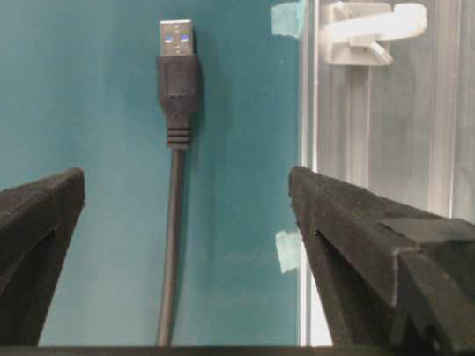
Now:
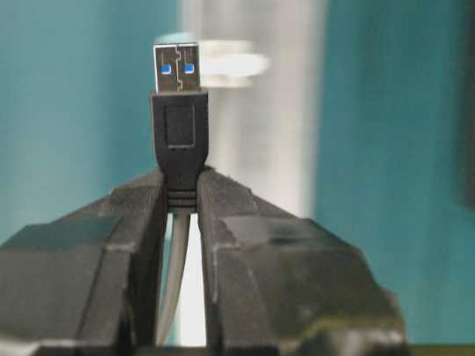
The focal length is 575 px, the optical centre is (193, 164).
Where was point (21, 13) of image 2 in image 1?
out of view
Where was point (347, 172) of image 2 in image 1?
out of view
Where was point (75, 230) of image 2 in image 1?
on the gripper
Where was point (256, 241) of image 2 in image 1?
on the gripper
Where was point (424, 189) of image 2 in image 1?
out of view
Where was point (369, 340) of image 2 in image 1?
on the gripper
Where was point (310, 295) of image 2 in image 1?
on the gripper
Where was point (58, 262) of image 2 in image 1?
on the gripper
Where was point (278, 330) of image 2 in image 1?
on the gripper
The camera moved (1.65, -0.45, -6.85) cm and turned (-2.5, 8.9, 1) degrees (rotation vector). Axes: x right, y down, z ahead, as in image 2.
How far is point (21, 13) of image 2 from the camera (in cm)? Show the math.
Match in image 1: out of view, so can't triangulate
Depth by eye: about 26.9 cm
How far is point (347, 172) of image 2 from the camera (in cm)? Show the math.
Match in image 1: out of view, so can't triangulate
Depth by eye: about 31.6 cm
